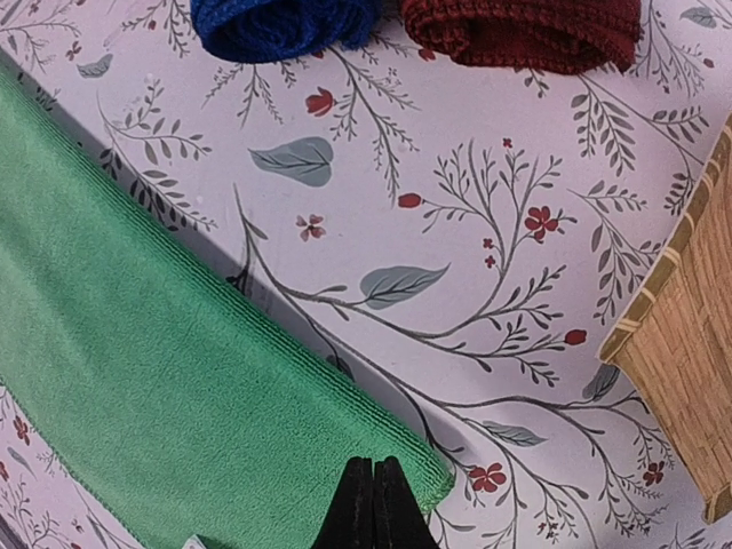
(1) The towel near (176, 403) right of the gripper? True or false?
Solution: False.
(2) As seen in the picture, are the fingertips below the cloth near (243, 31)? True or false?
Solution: True.
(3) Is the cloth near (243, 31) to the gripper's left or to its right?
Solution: I'd say left.
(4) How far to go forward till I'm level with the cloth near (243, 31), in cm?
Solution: 7.6cm ahead.
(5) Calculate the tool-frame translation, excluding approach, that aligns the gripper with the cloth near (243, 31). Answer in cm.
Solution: To center the cloth near (243, 31) on the tool axis, the gripper moves 4.4cm to the left and 11.5cm up.
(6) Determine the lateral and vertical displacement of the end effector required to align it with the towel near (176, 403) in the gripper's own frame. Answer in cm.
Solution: It's 8.1cm to the left and 2.4cm down in the gripper's frame.
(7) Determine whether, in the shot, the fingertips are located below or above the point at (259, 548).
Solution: The fingertips appear above the point at (259, 548) in the shot.
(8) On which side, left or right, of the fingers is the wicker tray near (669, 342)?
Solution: Looks like right.
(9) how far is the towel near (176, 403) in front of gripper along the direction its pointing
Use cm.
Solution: Around 4.5cm to go.
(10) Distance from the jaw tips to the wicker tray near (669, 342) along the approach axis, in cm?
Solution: Roughly 2.6cm ahead of the tips.
